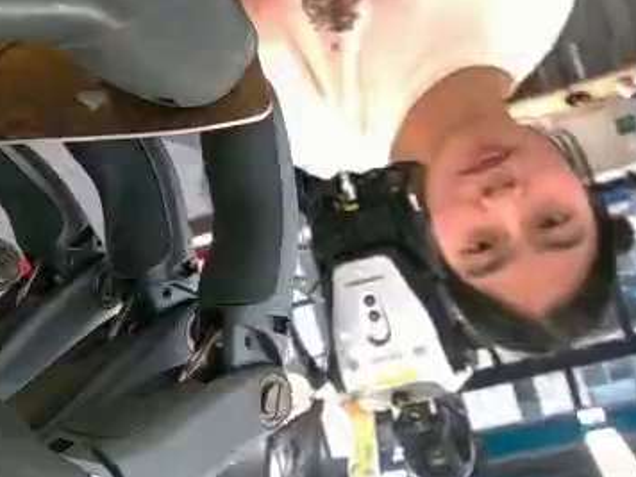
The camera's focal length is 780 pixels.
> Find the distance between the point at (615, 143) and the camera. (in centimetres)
254.0cm.
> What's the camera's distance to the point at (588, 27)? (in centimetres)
235.1cm.
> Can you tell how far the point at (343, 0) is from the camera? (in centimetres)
80.1cm.
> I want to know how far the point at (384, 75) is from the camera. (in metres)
0.820m.
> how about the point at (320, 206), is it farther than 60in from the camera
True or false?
True.
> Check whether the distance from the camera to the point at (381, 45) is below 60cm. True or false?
False.
